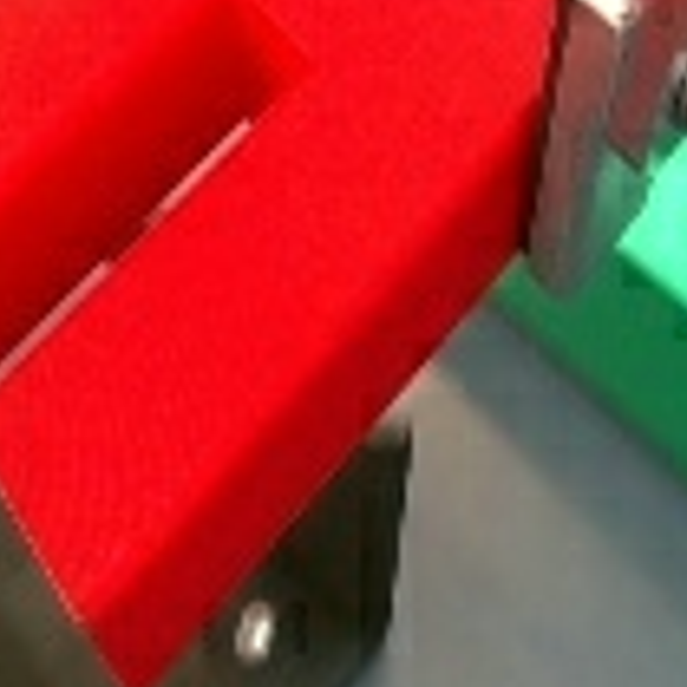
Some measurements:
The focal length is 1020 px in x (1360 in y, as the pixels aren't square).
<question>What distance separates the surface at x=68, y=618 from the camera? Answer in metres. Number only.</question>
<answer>0.286</answer>
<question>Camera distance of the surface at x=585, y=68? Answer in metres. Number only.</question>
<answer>0.113</answer>
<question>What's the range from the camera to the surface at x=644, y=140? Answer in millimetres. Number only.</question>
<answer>119</answer>
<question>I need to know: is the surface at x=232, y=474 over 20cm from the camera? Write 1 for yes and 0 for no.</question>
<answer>0</answer>
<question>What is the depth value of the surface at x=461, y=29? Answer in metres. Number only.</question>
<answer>0.129</answer>
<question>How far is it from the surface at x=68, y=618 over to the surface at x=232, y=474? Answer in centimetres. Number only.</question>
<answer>19.0</answer>
